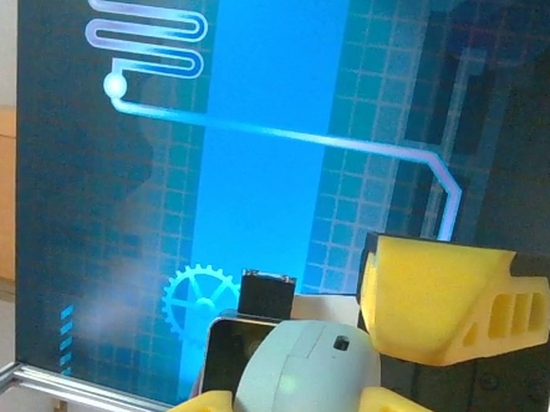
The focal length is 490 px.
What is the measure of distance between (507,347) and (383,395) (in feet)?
0.18

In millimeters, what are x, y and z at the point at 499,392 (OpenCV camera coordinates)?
(77, 64, 159)

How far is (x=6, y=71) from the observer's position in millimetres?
2109

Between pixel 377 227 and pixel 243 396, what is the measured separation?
0.66m

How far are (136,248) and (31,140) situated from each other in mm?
254

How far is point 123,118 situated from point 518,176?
604 millimetres

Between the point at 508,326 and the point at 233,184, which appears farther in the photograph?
the point at 233,184

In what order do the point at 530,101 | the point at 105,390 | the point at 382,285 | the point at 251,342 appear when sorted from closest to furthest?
the point at 382,285 < the point at 251,342 < the point at 530,101 < the point at 105,390

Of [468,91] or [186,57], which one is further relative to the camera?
[186,57]

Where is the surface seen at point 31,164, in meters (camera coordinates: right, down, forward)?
(-0.416, -0.069, 0.848)

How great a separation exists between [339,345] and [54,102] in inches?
32.80

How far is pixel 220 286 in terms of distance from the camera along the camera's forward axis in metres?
0.81

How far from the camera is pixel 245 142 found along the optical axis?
75.9 centimetres

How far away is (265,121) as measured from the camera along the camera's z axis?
29.44 inches

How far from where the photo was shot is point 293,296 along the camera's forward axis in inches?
7.83

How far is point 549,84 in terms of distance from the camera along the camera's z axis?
25.63 inches

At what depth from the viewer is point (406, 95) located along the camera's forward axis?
2.282ft

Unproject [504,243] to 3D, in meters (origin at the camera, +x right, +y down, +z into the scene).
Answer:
(0.333, 0.054, 0.691)

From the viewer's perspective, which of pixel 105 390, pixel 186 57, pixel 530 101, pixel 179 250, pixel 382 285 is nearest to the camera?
pixel 382 285

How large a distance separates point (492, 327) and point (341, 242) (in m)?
0.63

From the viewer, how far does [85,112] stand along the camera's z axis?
81.0 cm

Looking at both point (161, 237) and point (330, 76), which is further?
point (161, 237)

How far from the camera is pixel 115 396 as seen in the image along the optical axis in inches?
34.77
